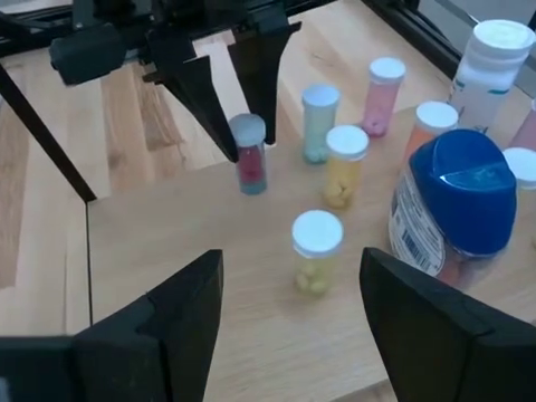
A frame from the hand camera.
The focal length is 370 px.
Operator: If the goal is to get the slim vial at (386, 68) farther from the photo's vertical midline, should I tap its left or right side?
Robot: left
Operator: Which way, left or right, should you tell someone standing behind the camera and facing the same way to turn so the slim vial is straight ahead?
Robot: right
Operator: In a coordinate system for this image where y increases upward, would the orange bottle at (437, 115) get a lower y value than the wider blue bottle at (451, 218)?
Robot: no
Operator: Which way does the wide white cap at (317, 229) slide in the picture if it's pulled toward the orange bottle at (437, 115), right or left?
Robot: right
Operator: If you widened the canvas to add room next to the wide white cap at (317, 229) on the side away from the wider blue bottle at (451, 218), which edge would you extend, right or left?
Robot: left
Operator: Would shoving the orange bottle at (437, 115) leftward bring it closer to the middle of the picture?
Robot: yes
